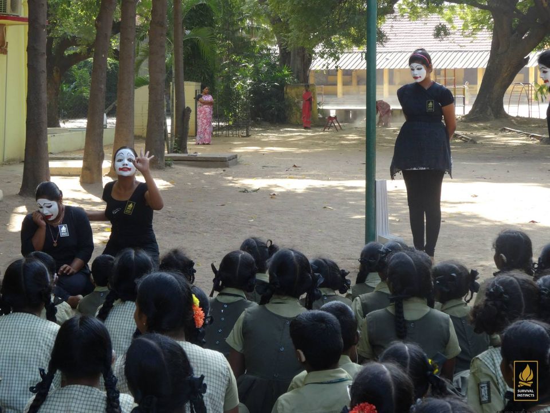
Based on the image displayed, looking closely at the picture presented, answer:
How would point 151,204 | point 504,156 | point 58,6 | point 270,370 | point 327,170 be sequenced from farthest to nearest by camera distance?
point 58,6 → point 504,156 → point 327,170 → point 151,204 → point 270,370

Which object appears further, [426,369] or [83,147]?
[83,147]

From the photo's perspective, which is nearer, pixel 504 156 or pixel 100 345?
pixel 100 345

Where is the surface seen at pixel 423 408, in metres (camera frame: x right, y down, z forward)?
(0.41, 0.57, 2.06)

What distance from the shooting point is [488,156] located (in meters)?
18.5

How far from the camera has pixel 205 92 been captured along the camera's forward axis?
907 inches

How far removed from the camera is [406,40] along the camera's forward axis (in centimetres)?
4391

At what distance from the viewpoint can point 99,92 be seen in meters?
12.6

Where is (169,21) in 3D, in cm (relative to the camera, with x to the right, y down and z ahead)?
(-356, -627, 2497)

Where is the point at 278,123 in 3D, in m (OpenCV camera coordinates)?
(0.16, -3.63, 32.03)

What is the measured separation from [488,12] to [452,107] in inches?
1041

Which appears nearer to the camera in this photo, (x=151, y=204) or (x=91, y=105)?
(x=151, y=204)

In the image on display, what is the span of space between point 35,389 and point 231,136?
24.5 meters

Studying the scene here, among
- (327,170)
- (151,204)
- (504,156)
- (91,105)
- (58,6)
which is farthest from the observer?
(58,6)

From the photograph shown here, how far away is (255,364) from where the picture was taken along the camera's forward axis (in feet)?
11.8

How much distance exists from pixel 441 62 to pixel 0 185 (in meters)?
32.0

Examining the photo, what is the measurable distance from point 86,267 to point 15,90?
38.4 ft

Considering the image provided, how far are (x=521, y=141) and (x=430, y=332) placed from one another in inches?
795

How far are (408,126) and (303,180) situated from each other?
24.2 feet

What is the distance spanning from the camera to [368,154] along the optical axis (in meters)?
6.22

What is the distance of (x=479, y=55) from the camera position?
132ft

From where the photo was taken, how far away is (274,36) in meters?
35.5

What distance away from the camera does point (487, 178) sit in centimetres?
1368
